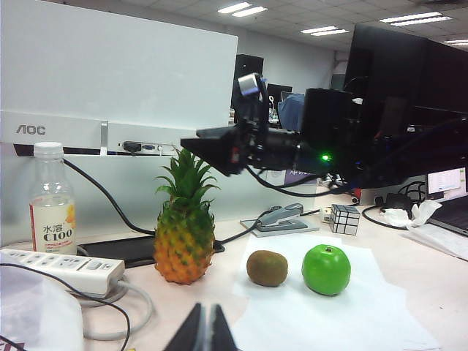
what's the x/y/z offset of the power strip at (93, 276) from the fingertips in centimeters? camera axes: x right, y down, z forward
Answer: [-19.5, 10.0, 36.8]
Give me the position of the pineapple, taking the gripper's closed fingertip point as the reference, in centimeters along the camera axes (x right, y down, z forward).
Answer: [-7.7, 6.3, 42.1]
